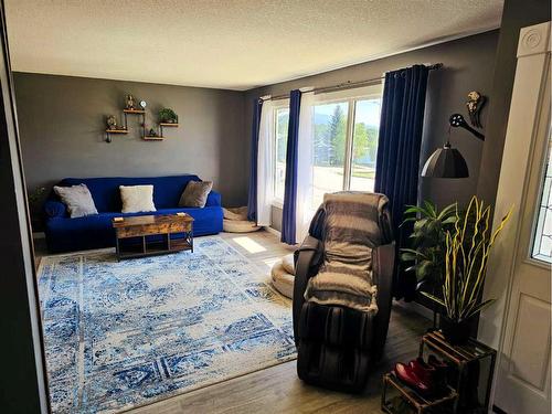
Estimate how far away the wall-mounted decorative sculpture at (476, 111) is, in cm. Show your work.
Edges: (478, 91), (472, 125)
Actual size parallel to the image plane ≈ 24.4 cm
Apparent size = √((478 - 472)² + (125 - 91)²) = 35 px
Focal length ≈ 340 px
Depth = focal length × actual size / apparent size = 340 × 24.4 / 35 = 237.0 cm
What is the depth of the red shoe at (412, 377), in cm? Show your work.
Edges: (394, 367), (430, 389)
Actual size parallel to the image plane ≈ 21.7 cm
Apparent size = √((430 - 394)² + (389 - 367)²) = 42 px
Depth = focal length × actual size / apparent size = 340 × 21.7 / 42 = 175.7 cm
